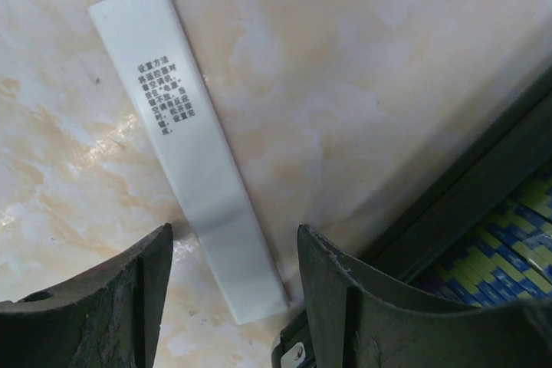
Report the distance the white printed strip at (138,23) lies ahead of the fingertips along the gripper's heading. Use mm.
Approx. 43 millimeters.
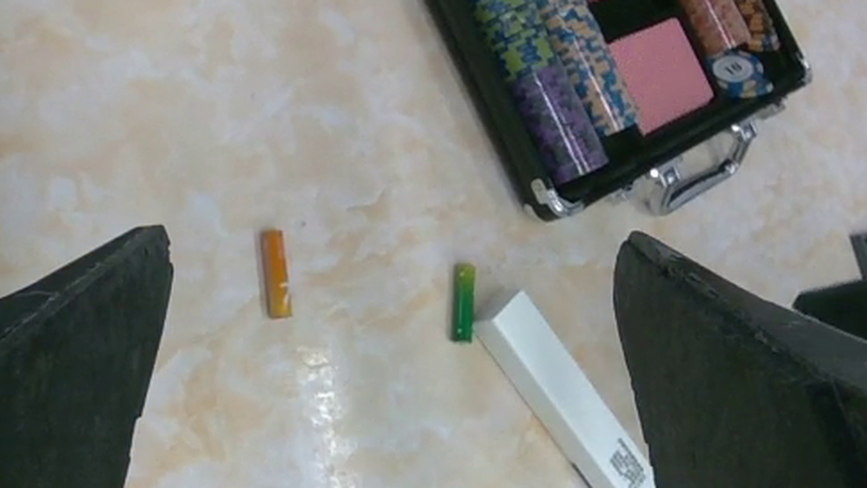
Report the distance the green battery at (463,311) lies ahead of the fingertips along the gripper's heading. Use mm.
Approx. 126 millimeters.
